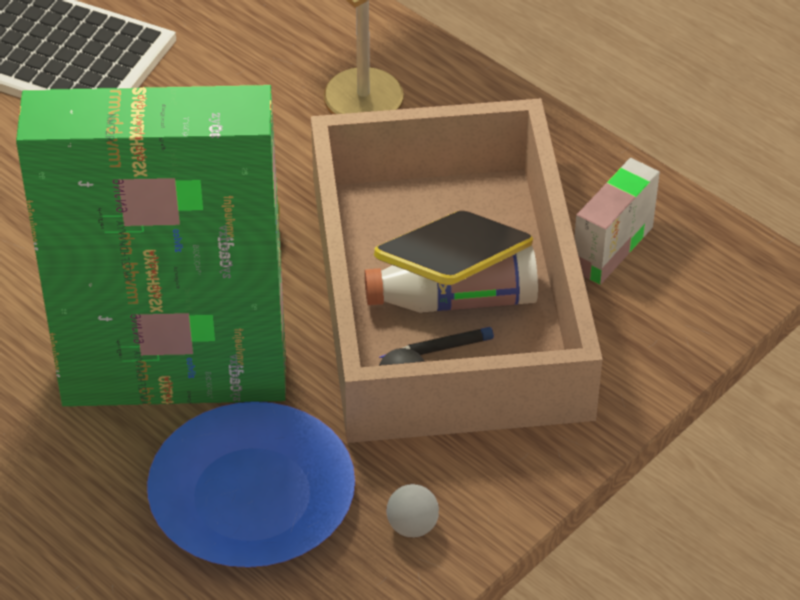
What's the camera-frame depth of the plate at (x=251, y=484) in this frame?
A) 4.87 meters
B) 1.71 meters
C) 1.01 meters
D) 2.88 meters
B

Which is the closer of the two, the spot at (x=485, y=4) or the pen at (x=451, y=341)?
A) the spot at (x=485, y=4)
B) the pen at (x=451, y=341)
B

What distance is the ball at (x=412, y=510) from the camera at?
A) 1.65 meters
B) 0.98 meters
A

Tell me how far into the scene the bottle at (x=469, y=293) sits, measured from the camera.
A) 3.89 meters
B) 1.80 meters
B

